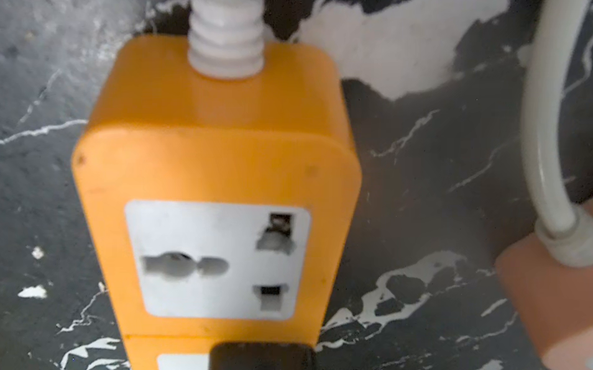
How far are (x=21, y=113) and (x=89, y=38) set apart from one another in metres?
0.03

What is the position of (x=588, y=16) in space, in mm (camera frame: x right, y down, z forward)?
(58, -31, 91)

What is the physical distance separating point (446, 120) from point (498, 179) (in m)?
0.03

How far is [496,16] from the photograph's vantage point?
9.0cm

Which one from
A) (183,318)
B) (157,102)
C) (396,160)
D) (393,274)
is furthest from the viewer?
(393,274)

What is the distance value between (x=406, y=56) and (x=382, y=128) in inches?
0.66

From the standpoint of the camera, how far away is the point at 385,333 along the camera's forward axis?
0.16 metres

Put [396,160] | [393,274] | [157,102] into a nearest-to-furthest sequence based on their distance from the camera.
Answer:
[157,102], [396,160], [393,274]

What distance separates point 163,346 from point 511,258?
103 mm

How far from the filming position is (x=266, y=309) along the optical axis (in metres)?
0.09

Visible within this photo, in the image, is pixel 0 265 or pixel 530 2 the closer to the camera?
pixel 530 2

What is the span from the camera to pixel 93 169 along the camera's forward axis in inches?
2.52

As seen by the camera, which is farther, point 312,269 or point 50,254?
point 50,254

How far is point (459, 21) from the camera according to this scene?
0.09 m

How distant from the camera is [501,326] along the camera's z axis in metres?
0.16

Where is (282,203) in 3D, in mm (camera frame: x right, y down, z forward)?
(-3, 3, 70)

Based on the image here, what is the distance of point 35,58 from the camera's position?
0.285 ft

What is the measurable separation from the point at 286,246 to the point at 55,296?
0.331 feet

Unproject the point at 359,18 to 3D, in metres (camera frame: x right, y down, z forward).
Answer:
(0.012, -0.031, 0.088)

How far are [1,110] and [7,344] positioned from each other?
10.2 centimetres

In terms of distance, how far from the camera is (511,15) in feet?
0.29

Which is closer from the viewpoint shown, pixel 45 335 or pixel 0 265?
pixel 0 265

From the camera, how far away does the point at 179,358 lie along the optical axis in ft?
0.32
